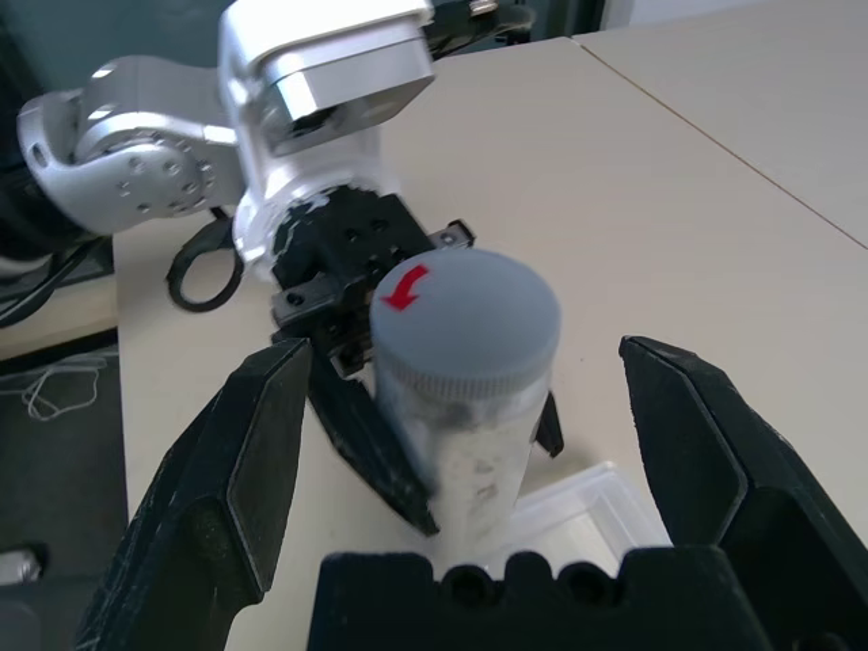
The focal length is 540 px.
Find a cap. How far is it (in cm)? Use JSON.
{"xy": [465, 319], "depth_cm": 14.4}
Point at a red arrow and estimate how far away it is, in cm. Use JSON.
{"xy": [402, 299], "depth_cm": 15.0}
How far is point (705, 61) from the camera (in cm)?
76.3
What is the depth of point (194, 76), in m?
0.232
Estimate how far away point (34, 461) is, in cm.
115.4
